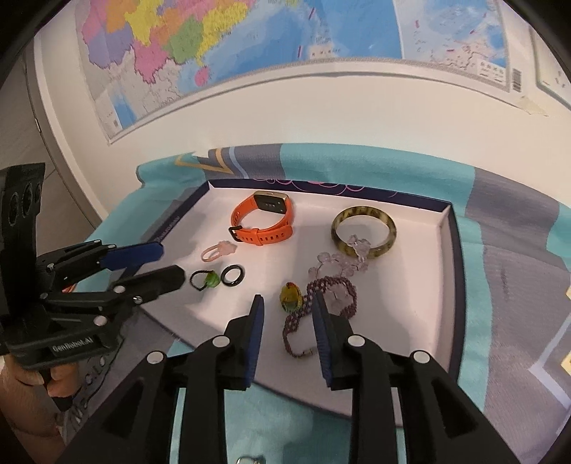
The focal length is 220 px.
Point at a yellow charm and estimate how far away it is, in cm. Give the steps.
Pixel: (290, 295)
Endpoints: (287, 282), (294, 311)
Size in pixels = √((294 − 287)² + (311 − 282)²) = 30 px
Actual size ≈ 2.3 cm
Distance = focal length × actual size / size in pixels = 220 × 2.3 / 30 = 16.9 cm
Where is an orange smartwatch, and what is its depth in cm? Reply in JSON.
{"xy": [272, 202], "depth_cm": 23.1}
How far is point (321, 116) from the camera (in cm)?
23.6
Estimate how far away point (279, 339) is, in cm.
14.8
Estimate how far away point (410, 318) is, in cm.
13.5
